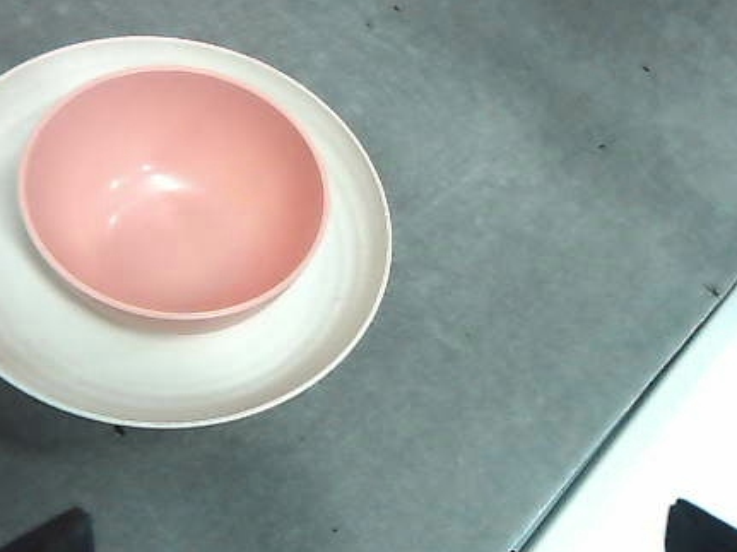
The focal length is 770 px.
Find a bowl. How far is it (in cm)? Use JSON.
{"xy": [173, 192], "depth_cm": 37.3}
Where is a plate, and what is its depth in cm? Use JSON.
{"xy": [98, 363], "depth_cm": 32.6}
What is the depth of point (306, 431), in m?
0.345
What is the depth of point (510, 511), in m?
0.350
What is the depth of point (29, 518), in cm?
30.2
